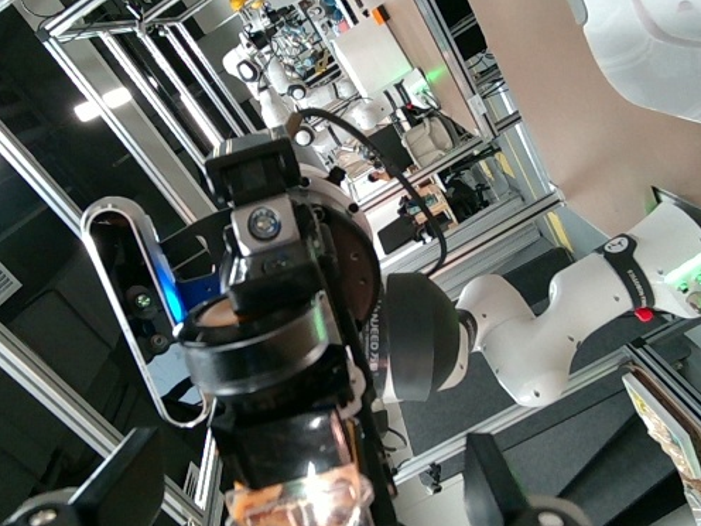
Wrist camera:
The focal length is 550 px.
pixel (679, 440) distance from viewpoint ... 167 cm
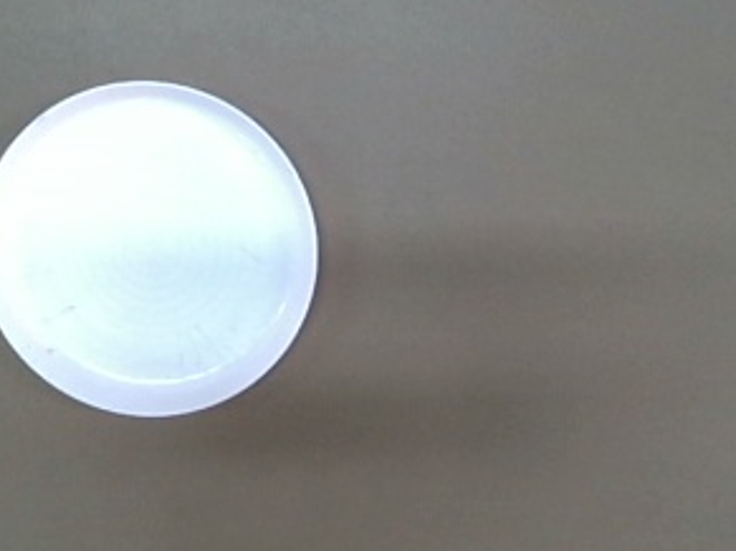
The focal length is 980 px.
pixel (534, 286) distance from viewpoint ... 56 cm
